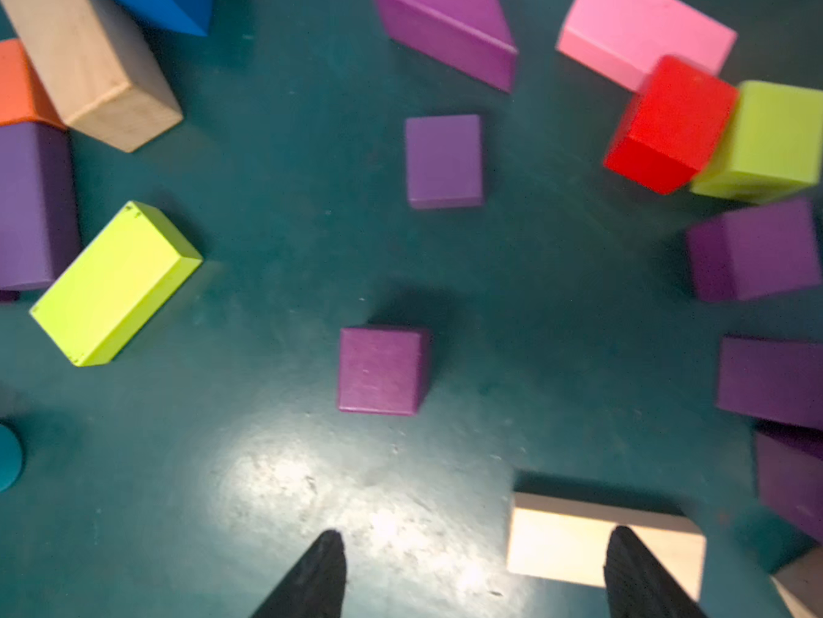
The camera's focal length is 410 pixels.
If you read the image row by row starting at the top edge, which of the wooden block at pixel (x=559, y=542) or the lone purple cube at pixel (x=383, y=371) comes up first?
the lone purple cube
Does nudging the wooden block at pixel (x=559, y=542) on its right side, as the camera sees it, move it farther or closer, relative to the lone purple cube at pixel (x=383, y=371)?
closer
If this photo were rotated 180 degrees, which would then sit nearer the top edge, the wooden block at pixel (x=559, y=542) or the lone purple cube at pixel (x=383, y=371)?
the wooden block
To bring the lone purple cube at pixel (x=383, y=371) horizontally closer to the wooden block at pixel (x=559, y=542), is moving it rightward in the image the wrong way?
no
